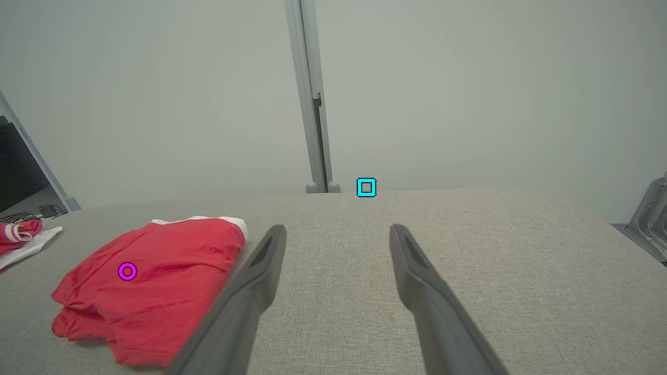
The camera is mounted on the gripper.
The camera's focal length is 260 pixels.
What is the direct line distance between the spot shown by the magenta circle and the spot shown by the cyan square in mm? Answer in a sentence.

distance from the spot shown by the magenta circle to the spot shown by the cyan square is roughly 648 millimeters

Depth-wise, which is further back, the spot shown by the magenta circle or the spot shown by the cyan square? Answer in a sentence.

When the spot shown by the magenta circle and the spot shown by the cyan square are compared by camera distance, the farther is the spot shown by the cyan square.

